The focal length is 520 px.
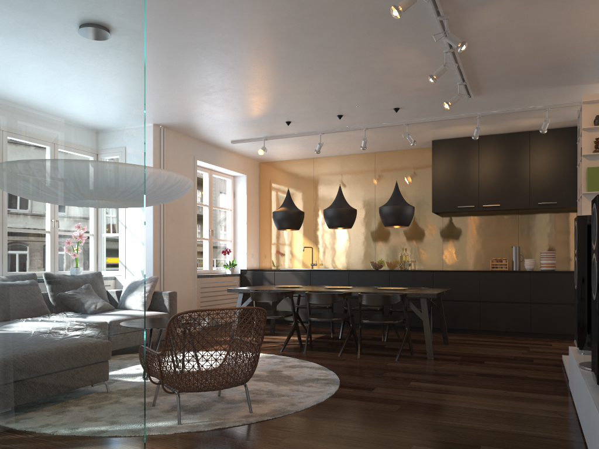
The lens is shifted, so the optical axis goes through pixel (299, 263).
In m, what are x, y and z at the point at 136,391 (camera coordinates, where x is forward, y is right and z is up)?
(2.35, -0.74, -0.59)

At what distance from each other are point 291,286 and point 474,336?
2.56 m

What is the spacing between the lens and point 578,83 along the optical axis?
517cm

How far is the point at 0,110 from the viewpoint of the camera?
2.73 metres

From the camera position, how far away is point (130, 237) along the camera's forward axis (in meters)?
2.36

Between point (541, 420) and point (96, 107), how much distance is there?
10.2ft

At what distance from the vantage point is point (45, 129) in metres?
2.59

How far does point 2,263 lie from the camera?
8.93ft

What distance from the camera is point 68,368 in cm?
253

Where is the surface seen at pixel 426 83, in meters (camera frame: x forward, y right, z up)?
(5.18, 1.27, 1.80)

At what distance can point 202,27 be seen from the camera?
156 inches

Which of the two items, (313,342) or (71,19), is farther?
(313,342)

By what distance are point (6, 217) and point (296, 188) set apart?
6.52 meters

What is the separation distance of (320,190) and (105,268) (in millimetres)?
6600

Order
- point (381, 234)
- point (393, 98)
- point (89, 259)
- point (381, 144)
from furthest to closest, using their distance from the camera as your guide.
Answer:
point (381, 234) > point (381, 144) > point (393, 98) > point (89, 259)

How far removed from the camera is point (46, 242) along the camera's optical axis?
8.49ft

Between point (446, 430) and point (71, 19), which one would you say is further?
point (446, 430)

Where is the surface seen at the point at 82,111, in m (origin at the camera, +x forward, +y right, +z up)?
(2.49, -1.05, 0.73)

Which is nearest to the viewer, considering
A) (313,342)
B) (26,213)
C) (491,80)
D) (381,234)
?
(26,213)

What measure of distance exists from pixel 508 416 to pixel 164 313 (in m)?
3.98

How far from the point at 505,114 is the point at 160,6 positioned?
437 cm

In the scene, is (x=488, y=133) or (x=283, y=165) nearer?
(x=488, y=133)

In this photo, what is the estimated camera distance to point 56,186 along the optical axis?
2.56 m
